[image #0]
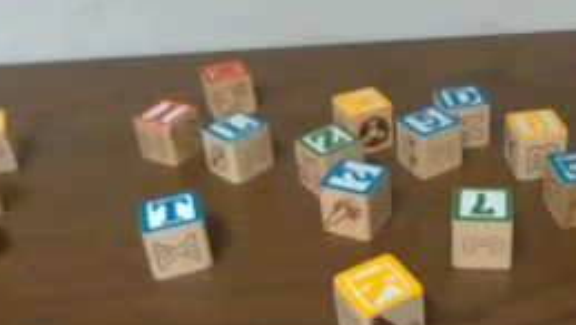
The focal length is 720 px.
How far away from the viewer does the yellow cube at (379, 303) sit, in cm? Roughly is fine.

About 30 cm.

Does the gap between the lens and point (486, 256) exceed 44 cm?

No.

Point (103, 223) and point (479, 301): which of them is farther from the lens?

Point (103, 223).

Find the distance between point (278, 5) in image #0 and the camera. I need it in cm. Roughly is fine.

About 61 cm.

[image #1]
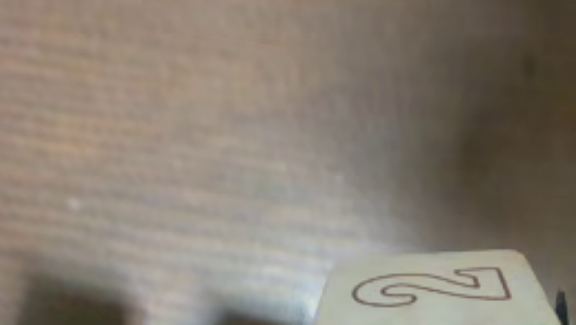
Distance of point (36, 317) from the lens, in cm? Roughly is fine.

About 19 cm.

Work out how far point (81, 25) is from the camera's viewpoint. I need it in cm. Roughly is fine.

About 19 cm.

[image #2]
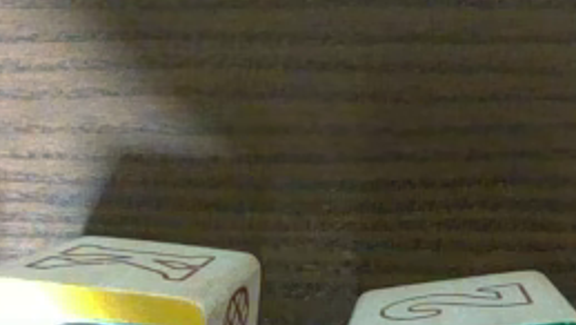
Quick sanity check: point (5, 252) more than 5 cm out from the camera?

Yes.

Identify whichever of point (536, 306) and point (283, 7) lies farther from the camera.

Point (283, 7).

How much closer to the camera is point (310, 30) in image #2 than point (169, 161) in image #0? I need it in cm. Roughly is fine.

36 cm.

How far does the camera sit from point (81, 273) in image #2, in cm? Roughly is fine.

About 10 cm.

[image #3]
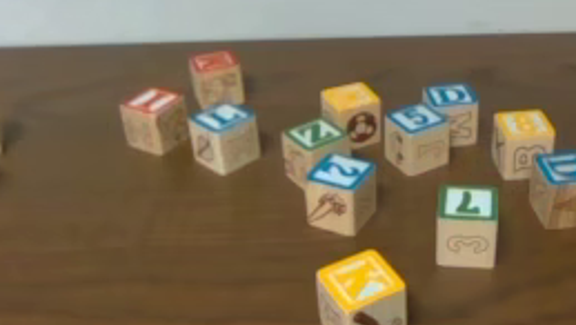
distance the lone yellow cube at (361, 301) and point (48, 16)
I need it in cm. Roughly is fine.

About 43 cm.

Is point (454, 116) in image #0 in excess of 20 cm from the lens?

Yes.

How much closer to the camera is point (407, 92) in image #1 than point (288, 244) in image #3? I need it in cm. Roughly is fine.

22 cm.

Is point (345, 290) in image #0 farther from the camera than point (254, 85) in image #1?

Yes.

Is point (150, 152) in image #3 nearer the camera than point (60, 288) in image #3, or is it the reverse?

Point (60, 288) in image #3.

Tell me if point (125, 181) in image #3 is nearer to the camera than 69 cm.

Yes.

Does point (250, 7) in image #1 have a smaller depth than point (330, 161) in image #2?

No.

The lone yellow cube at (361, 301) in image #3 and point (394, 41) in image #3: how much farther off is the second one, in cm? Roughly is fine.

About 30 cm.

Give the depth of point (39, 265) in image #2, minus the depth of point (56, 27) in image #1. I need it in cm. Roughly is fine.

-10 cm.

